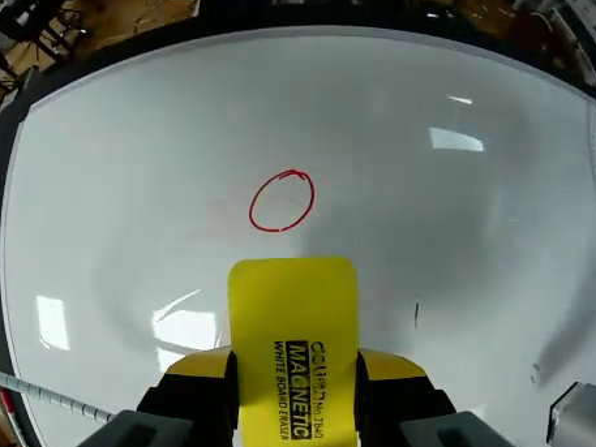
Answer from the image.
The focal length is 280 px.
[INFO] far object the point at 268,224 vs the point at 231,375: the point at 268,224
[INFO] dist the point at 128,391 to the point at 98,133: 23 cm
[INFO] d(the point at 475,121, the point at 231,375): 25 cm
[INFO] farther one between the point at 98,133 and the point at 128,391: the point at 98,133
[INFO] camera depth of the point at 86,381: 17 cm
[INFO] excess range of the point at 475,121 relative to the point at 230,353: 10 cm
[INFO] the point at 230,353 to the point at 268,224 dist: 10 cm
